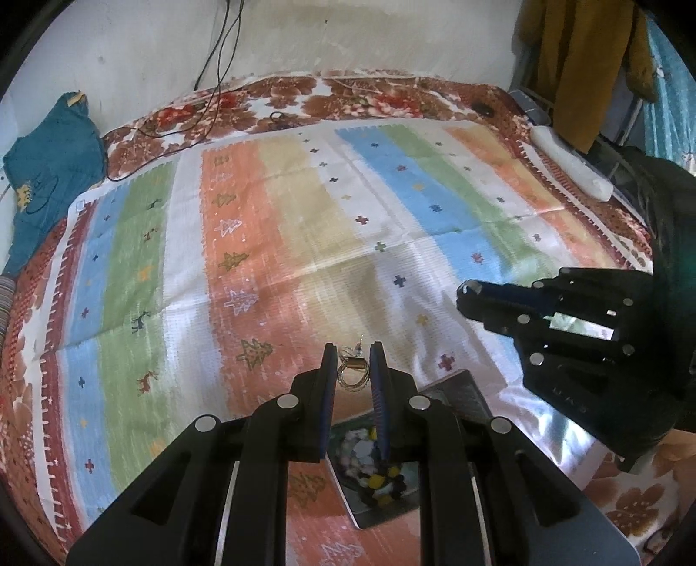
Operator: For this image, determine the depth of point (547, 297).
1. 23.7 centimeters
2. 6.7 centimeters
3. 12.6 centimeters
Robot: 3. 12.6 centimeters
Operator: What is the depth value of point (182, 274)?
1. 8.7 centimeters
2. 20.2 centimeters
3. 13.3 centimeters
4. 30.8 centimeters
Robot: 4. 30.8 centimeters
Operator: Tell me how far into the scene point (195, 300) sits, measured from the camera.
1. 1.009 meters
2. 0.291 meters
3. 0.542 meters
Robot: 2. 0.291 meters
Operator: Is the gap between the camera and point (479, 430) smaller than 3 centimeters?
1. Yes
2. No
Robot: 2. No
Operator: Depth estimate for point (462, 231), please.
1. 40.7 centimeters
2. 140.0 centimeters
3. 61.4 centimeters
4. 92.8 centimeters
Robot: 1. 40.7 centimeters
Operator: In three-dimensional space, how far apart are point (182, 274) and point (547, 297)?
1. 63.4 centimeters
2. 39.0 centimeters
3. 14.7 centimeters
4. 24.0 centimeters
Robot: 2. 39.0 centimeters
